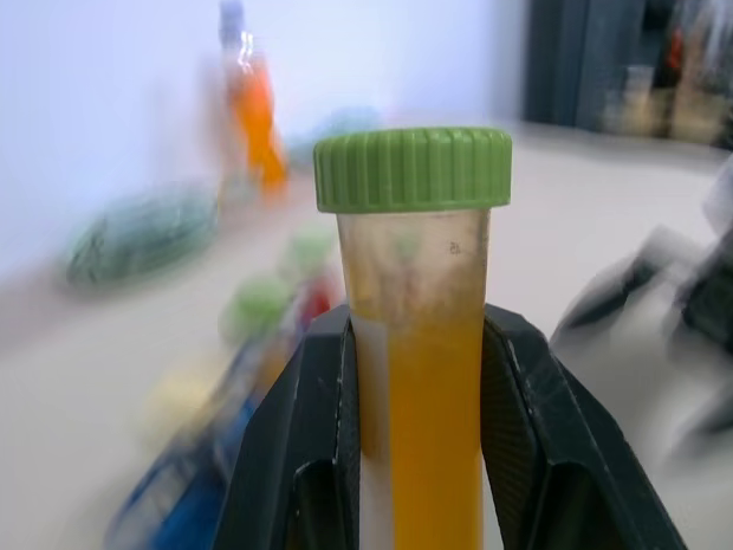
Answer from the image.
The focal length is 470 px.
Is the point at (172, 518) nearer to the camera than the point at (389, 483), or the other way round?
the point at (389, 483)
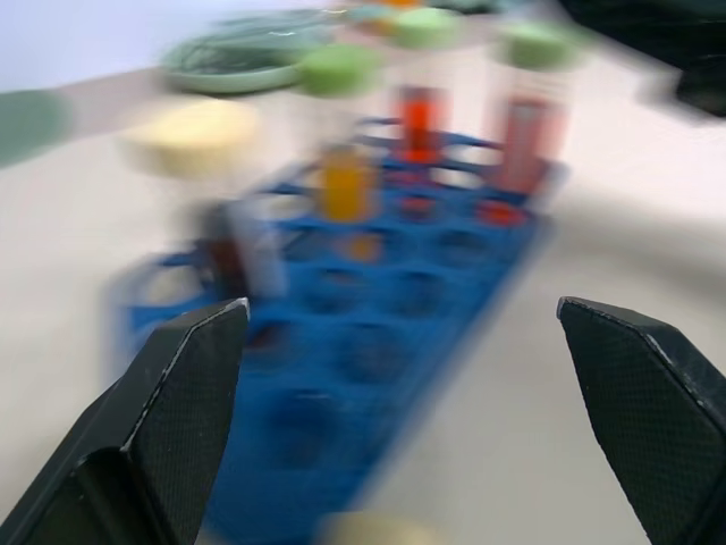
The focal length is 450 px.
Is the point at (424, 142) nearer to the camera than the point at (474, 240), or the other way round?
the point at (474, 240)
